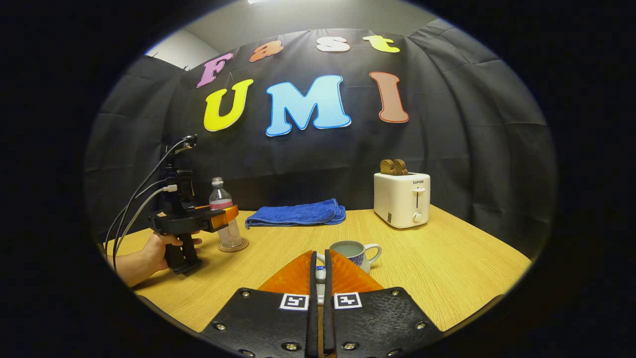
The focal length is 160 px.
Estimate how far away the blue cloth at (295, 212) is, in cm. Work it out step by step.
True span ≈ 34.5 cm
Opposite edges: (250, 215), (345, 210)
Span in pixels = √((345 - 250)² + (215 - 210)²) = 95 px
Distance from the camera = focal length × true span / span in pixels = 160 × 34.5 / 95 = 58.1 cm
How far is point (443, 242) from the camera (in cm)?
25.6
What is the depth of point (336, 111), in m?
0.59
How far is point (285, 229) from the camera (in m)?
0.47
